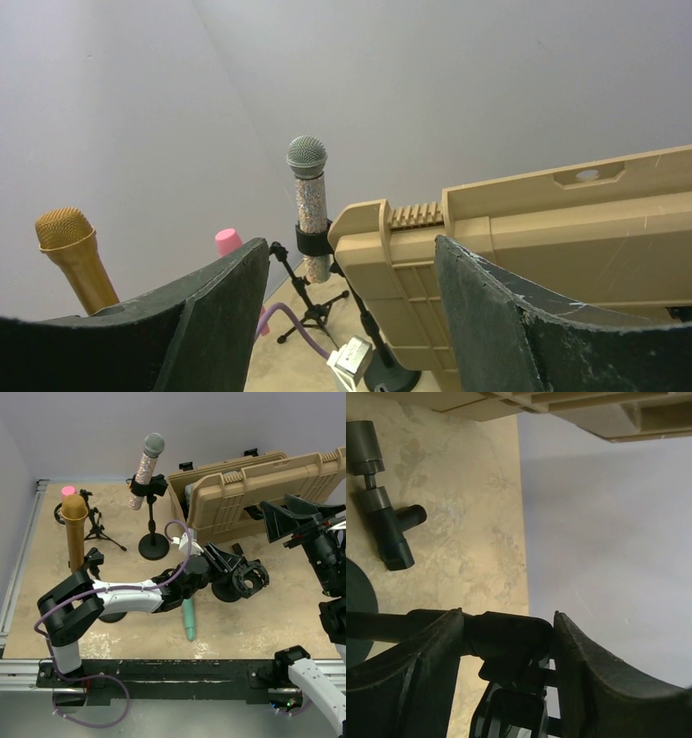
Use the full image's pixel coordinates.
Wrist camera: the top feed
Q1. How far does the tan ribbed plastic case seen at column 531, row 237 lie from the point of view of this shot? No need to be exact.
A1. It's roughly 257 millimetres from the lens.

Q2. Which is closer to the camera if you compare point column 317, row 180 and point column 163, row 212?
A2. Point column 317, row 180 is nearer the lens.

Q3. Where along the depth axis is the glittery silver-headed microphone seen at column 310, row 200, counting from the camera? No need to be exact.
A3. 475 millimetres or so.

Q4. what is distance of point column 245, row 196 to the camera
No need to be exact.
A4. 1004 millimetres from the camera.

Q5. Any idea how far the tan ribbed plastic case seen at column 531, row 237 is from point column 668, row 99? No need to be exact.
A5. I get 418 millimetres.

